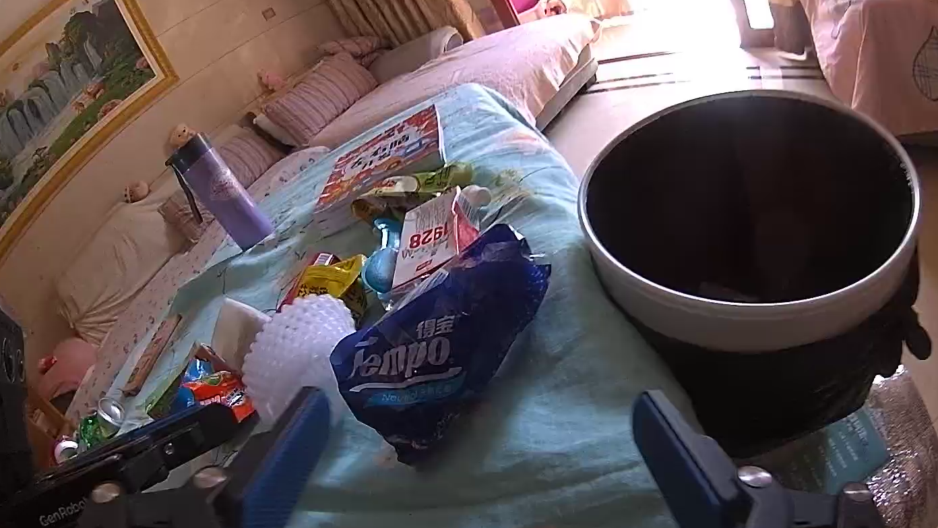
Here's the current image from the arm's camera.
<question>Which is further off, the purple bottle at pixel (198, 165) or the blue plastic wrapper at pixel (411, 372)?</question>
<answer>The purple bottle</answer>
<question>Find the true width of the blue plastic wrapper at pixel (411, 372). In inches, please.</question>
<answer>Approximately 1.9 inches</answer>
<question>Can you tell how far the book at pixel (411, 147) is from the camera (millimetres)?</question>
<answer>Approximately 448 millimetres</answer>
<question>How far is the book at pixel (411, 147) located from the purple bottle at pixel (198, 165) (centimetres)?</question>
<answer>Approximately 31.7 centimetres</answer>
